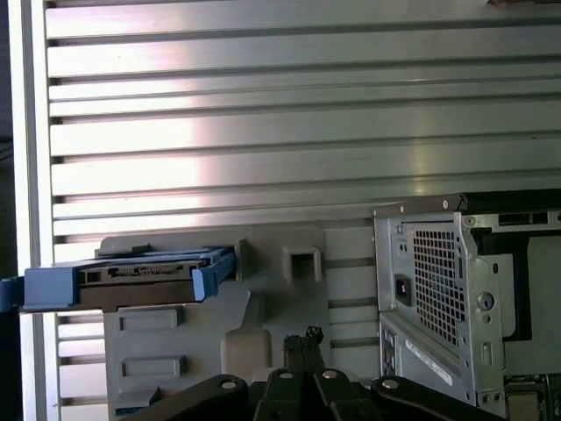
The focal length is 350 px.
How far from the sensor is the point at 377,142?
35.0 centimetres

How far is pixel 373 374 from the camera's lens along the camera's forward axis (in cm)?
34.3

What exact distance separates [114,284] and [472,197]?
19.5cm

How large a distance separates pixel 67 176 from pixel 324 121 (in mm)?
263

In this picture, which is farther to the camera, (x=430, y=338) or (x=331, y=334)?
(x=331, y=334)

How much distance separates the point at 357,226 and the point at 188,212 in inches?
6.66

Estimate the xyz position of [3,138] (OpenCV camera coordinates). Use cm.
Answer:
(-81.6, -22.4, 100.8)

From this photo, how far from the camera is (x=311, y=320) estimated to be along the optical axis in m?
0.339

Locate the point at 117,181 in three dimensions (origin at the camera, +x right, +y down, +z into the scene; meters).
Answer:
(-0.163, -0.032, 0.344)

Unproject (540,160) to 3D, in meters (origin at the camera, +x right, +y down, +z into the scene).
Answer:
(0.268, -0.055, 0.353)

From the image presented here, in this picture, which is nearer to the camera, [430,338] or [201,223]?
[430,338]

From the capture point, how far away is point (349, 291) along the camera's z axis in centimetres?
34.5

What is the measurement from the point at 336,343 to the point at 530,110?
31.1 cm

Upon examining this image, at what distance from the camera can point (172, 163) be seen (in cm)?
34.5

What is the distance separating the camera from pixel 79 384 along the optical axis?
0.337 meters

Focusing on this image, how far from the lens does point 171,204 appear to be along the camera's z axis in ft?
1.130

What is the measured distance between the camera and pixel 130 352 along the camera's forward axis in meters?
0.331

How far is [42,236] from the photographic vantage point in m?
0.341

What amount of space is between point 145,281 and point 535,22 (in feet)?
1.455

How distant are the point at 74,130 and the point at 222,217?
173 millimetres

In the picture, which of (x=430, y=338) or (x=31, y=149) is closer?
(x=430, y=338)
